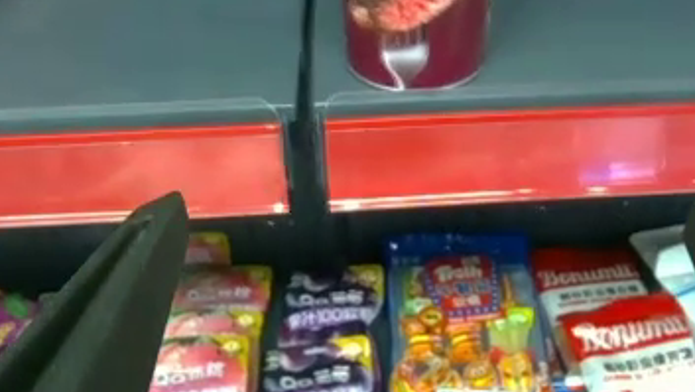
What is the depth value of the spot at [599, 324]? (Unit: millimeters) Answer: 628 millimeters
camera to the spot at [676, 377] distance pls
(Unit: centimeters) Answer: 58.8 centimeters
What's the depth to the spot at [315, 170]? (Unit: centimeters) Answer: 29.1 centimeters
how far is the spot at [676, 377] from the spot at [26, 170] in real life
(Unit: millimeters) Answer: 569 millimeters
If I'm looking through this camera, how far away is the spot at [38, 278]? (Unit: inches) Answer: 30.2 inches
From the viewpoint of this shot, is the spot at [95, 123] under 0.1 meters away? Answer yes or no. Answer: no
